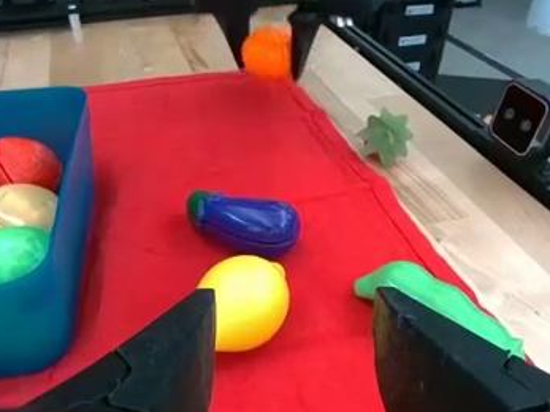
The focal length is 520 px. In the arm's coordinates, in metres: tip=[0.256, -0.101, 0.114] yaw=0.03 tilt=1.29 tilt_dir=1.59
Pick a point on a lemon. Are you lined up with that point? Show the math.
Lemon: pixel (243, 301)
Going straight down, the gripper lands: below the image
Offset right in the image ≈ -0.013 m
Offset up in the image ≈ 0.089 m
Image right, in the arm's axes = (cos(yaw), sin(yaw)) = (cos(0.03), sin(0.03)) = (1.000, 0.030)
Image up, in the arm's axes = (-sin(yaw), cos(yaw)) = (-0.030, 1.000)
Move = offset right × image right + offset up × image up = -0.013 × (1.000, 0.030) + 0.089 × (-0.030, 1.000) = (-0.016, 0.089) m
Goal = tip + move = (0.256, -0.101) + (-0.016, 0.089) = (0.240, -0.012) m
Length of the move = √((-0.016)² + 0.089²) = 0.090 m
Lined up (within 0.02 m)? 0.090 ≥ 0.02, so no
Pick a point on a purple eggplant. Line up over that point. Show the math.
Purple eggplant: pixel (246, 221)
Going straight down, the gripper lands: below the image
Offset right in the image ≈ -0.011 m
Offset up in the image ≈ 0.160 m
Image right, in the arm's axes = (cos(yaw), sin(yaw)) = (cos(0.03), sin(0.03)) = (1.000, 0.030)
Image up, in the arm's axes = (-sin(yaw), cos(yaw)) = (-0.030, 1.000)
Move = offset right × image right + offset up × image up = -0.011 × (1.000, 0.030) + 0.160 × (-0.030, 1.000) = (-0.016, 0.160) m
Goal = tip + move = (0.256, -0.101) + (-0.016, 0.160) = (0.240, 0.059) m
Length of the move = √((-0.016)² + 0.160²) = 0.161 m
Lined up before moving (within 0.02 m)? 0.161 ≥ 0.02, so no
